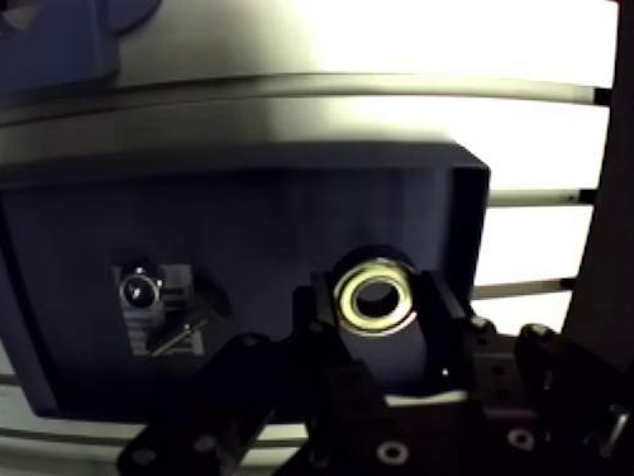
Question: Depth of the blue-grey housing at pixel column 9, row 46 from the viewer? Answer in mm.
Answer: About 136 mm.

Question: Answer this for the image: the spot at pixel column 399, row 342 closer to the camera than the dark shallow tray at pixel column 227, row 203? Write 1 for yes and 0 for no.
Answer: 0

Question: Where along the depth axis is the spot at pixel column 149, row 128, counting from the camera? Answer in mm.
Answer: About 182 mm.

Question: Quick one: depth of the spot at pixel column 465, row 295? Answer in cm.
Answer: About 19.6 cm.

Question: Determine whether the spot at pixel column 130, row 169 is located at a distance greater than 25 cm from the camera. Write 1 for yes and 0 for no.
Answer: 0

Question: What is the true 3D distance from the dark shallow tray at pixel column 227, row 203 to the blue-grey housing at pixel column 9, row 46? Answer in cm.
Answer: About 10.6 cm.

